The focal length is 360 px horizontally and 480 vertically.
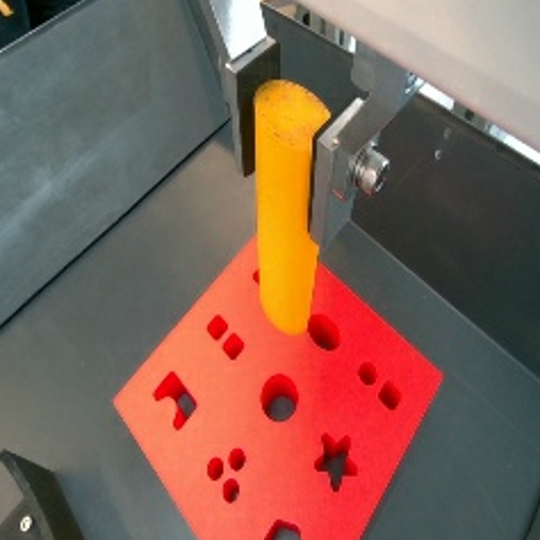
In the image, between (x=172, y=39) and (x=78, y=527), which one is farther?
(x=172, y=39)

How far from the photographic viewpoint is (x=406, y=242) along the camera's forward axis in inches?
17.06

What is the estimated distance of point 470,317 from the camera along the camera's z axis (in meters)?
0.412

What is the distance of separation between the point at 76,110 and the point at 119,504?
0.383 metres

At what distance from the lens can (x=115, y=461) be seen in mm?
374

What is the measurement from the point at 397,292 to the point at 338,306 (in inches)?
4.03

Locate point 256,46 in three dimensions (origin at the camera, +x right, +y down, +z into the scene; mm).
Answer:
(-5, -65, 136)

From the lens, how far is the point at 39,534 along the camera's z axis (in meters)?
0.348

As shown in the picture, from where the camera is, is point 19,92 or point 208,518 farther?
point 19,92

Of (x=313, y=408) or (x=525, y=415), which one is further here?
(x=525, y=415)

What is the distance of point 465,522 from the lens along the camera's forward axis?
331 millimetres

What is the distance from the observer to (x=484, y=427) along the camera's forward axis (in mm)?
364

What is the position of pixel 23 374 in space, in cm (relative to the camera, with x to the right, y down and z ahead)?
(-29.2, 9.3, 42.1)

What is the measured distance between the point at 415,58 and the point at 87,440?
0.424 metres

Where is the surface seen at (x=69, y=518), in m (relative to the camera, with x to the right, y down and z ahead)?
(-0.194, 0.180, 0.344)

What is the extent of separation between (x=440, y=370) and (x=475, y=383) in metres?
0.036

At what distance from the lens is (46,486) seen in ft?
1.119

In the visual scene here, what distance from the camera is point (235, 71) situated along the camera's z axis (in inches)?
5.10

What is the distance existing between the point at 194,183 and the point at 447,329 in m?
0.373

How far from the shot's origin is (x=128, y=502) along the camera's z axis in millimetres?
356

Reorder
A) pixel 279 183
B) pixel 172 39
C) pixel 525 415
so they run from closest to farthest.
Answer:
pixel 279 183 → pixel 525 415 → pixel 172 39

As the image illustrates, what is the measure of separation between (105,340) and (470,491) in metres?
0.415

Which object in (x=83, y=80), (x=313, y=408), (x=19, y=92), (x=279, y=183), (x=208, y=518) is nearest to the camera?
(x=279, y=183)
